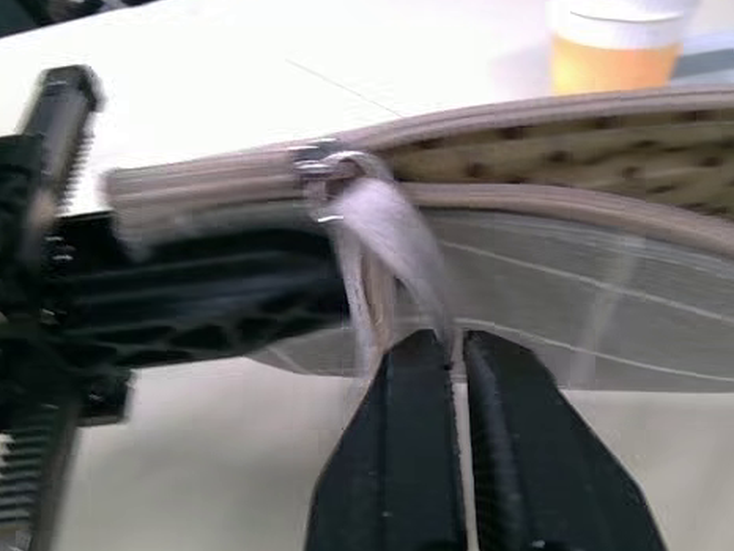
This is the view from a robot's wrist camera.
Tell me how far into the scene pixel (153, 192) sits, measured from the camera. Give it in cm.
Approximately 10.9cm.

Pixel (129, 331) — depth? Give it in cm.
About 12.2cm.

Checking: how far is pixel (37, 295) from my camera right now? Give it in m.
Looks like 0.114m.

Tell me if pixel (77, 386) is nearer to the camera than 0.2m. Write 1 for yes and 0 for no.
1

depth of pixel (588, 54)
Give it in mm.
I'd estimate 338mm.

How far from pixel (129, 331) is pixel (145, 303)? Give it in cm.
I'd say 0.7cm.

